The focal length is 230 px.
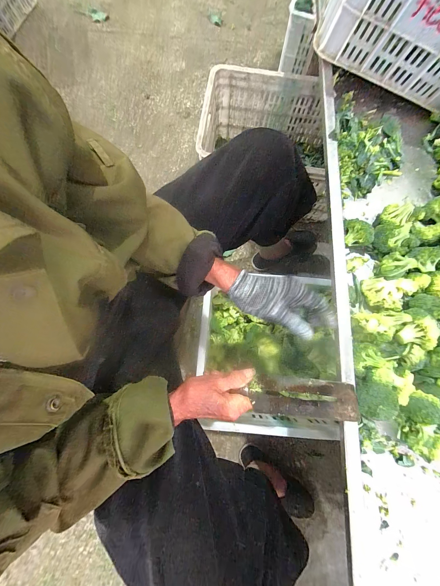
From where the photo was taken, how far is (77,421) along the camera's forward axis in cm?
30.6

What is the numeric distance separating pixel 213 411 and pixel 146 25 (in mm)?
1476

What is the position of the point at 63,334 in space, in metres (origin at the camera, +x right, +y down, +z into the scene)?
(-0.114, 0.030, 0.165)

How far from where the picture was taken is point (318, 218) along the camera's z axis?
850 millimetres

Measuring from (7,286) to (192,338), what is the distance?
680 millimetres

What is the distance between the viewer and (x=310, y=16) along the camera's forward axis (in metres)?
0.687

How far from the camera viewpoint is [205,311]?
1.797ft

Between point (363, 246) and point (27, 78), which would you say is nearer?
point (27, 78)

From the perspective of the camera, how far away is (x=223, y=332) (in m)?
0.654

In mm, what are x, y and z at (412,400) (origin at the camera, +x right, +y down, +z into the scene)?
(302, 168, 356)

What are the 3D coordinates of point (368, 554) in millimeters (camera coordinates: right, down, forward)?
(208, 367, 319)

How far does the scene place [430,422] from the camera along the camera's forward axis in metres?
0.340

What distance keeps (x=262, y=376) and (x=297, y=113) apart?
887 millimetres

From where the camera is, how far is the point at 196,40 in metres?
0.952

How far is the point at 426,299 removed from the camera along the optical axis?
15.06 inches

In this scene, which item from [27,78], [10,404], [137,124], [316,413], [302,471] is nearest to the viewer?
[27,78]

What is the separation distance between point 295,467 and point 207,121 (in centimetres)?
108.3

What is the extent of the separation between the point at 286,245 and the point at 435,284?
1.574 feet

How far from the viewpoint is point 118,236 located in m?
0.312

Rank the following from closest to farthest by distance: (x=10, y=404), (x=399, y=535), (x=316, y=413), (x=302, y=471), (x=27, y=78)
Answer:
1. (x=27, y=78)
2. (x=10, y=404)
3. (x=316, y=413)
4. (x=399, y=535)
5. (x=302, y=471)

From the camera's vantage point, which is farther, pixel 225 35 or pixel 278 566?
pixel 225 35

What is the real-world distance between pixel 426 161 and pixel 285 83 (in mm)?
472

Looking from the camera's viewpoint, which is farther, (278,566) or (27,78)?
(278,566)
